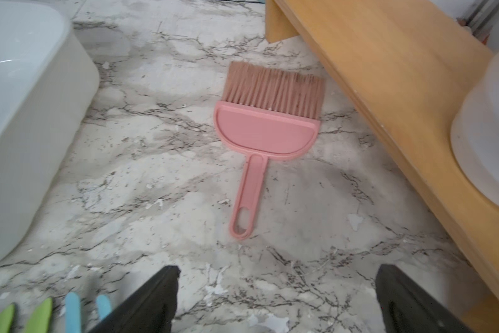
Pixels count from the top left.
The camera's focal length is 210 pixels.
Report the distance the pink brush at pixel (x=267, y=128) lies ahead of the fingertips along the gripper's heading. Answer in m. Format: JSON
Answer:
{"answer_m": 0.163}
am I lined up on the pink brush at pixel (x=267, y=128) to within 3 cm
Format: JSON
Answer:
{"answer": true}
